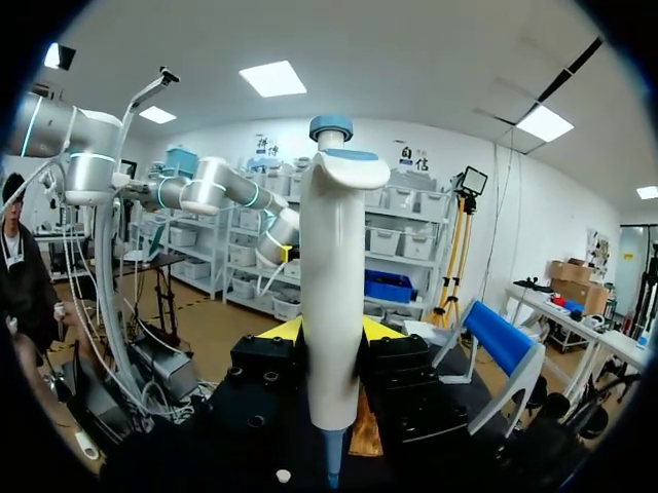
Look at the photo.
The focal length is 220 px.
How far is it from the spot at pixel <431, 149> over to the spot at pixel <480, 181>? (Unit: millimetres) 1006 millimetres
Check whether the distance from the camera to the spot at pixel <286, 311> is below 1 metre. No.
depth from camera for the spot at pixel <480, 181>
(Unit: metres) Roughly 1.549 metres from the viewpoint.
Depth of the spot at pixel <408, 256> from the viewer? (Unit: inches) The spot at pixel <408, 256> sits about 75.3 inches away.
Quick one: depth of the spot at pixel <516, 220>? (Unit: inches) The spot at pixel <516, 220> sits about 83.5 inches away.
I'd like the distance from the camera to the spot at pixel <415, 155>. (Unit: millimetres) Approximately 2389 millimetres.
